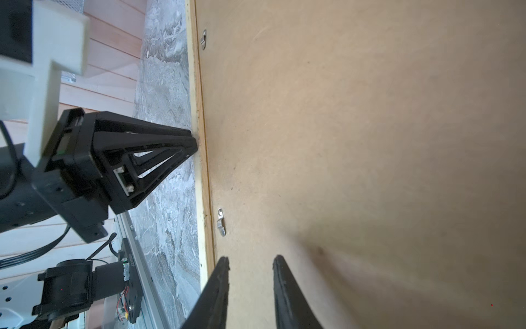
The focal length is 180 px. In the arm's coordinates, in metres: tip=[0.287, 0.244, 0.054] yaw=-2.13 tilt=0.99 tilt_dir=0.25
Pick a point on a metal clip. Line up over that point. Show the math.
Metal clip: at (220, 211)
Where the gripper would land: (283, 253)
Offset right in the picture ≈ -0.072 m
Offset up in the picture ≈ 0.017 m
Picture right, in the arm's axes = (cos(yaw), sin(yaw)) = (cos(-2.13), sin(-2.13)) = (-0.531, -0.848)
Picture up, in the arm's axes = (-sin(yaw), cos(yaw)) = (0.848, -0.531)
Move = offset right × picture right + offset up × picture up = -0.072 × (-0.531, -0.848) + 0.017 × (0.848, -0.531) = (0.053, 0.052) m
New position = tip + move = (0.287, 0.244) + (0.053, 0.052) = (0.340, 0.296) m
Distance to move = √(0.053² + 0.052²) = 0.074 m
Already lined up (within 0.02 m)? 0.074 ≥ 0.02, so no
